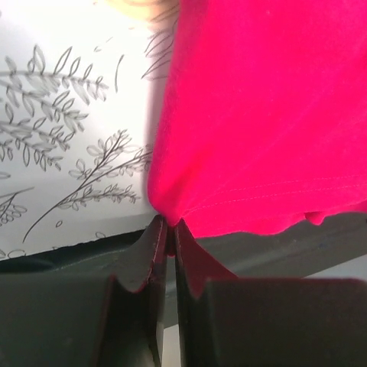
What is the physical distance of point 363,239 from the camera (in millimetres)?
307

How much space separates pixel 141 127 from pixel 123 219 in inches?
1.93

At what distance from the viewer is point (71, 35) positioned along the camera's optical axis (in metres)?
0.080

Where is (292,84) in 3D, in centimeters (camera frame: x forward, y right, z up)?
(12.0, 4.3, 3.9)

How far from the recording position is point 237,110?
116mm

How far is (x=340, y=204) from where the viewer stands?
0.610 ft

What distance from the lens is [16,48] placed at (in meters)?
0.077

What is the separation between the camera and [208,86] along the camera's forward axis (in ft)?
0.341

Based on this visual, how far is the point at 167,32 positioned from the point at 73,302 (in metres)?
0.084

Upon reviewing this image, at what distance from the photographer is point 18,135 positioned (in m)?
0.092

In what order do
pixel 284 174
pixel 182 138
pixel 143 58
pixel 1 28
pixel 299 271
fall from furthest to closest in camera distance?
pixel 299 271
pixel 284 174
pixel 182 138
pixel 143 58
pixel 1 28

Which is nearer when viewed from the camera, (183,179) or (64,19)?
(64,19)

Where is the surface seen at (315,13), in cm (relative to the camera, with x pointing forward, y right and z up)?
(10.2, 4.4, 5.7)

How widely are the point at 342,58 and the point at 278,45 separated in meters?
0.032

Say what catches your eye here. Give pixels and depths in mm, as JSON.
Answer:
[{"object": "red fabric", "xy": [292, 115], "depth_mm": 130}]

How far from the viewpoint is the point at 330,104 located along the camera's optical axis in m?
0.137

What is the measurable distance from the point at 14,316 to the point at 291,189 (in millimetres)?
157

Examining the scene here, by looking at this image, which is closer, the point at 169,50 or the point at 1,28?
the point at 1,28
